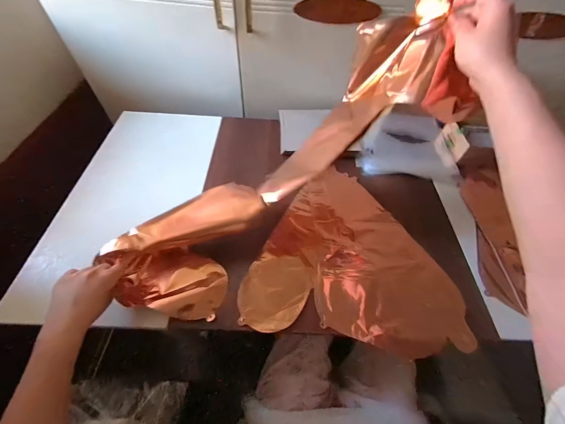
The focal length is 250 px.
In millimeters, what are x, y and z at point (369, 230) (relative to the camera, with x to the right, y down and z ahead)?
(196, 43, 567)

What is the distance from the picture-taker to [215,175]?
24.22 inches

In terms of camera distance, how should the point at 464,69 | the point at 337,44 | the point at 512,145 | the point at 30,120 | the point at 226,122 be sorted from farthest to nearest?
the point at 30,120 → the point at 226,122 → the point at 337,44 → the point at 464,69 → the point at 512,145

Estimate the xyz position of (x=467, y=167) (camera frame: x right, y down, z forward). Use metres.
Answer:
(0.473, -0.115, 0.645)

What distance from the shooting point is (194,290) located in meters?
0.453

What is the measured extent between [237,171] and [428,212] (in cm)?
46.2

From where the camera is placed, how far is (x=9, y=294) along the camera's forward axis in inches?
16.76

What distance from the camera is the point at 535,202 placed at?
250mm

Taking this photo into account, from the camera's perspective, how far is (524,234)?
0.260 metres

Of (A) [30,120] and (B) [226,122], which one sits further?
(A) [30,120]

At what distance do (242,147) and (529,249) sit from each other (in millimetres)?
579

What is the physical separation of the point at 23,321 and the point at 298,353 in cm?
49.0

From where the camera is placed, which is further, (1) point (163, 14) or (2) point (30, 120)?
(2) point (30, 120)

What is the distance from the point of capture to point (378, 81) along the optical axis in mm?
405

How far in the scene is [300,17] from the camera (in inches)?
22.24

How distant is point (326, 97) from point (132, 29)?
59.2cm

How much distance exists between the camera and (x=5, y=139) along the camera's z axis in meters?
0.754

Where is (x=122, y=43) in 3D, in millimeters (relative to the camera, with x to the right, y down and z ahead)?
(-468, -492, 732)

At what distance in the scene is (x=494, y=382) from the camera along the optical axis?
1.258 ft

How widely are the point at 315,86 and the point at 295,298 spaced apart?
0.539 m

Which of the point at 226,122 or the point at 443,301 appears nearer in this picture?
the point at 443,301

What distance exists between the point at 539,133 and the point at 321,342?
1.714 ft

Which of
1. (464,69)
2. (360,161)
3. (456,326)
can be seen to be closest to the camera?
(464,69)
